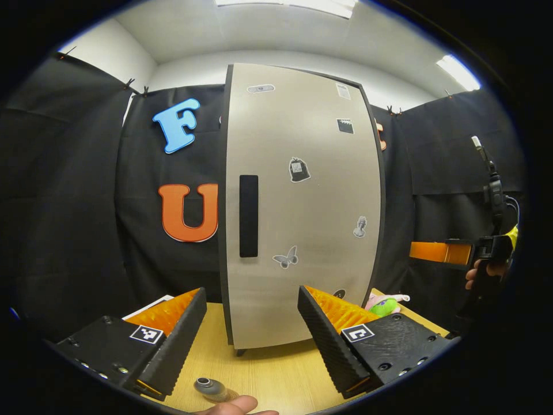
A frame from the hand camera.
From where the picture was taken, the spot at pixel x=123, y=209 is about 66 cm away.
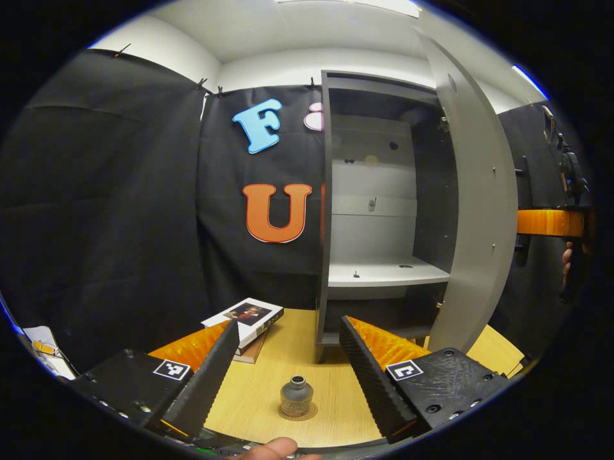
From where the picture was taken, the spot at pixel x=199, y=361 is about 8 cm away.
